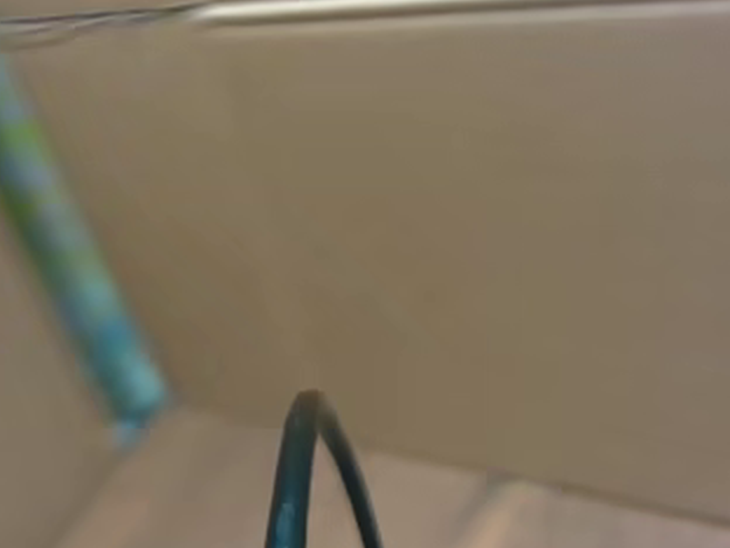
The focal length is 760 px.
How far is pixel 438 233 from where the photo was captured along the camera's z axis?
54.7 cm

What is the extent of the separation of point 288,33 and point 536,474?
42.6 cm

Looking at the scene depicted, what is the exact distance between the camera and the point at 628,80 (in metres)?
0.429

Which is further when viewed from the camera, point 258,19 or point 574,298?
point 574,298

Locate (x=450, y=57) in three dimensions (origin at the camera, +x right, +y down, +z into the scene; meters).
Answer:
(0.048, -0.124, 0.454)

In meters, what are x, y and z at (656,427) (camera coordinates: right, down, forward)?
(0.220, 0.118, 0.593)

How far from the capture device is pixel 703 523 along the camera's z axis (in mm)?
611

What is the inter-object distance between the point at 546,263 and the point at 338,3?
21.9cm

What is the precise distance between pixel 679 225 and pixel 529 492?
0.289m

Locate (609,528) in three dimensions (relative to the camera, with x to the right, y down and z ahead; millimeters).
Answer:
(196, 206, 621)

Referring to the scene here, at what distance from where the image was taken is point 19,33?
22.45 inches

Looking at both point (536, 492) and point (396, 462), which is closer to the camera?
point (536, 492)

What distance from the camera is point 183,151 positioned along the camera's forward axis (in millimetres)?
587

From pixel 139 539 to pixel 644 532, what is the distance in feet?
1.476

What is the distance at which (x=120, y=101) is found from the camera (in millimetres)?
577

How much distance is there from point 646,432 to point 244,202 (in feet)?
1.176

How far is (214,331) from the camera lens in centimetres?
73.5

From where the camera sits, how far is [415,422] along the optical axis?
2.312 ft

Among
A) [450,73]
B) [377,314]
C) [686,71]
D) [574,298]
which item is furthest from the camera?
[377,314]

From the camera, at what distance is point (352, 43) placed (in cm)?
46.9

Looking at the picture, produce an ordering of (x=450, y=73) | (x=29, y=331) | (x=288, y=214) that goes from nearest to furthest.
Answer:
1. (x=450, y=73)
2. (x=288, y=214)
3. (x=29, y=331)

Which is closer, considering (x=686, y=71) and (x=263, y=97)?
(x=686, y=71)

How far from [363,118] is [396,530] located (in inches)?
14.21
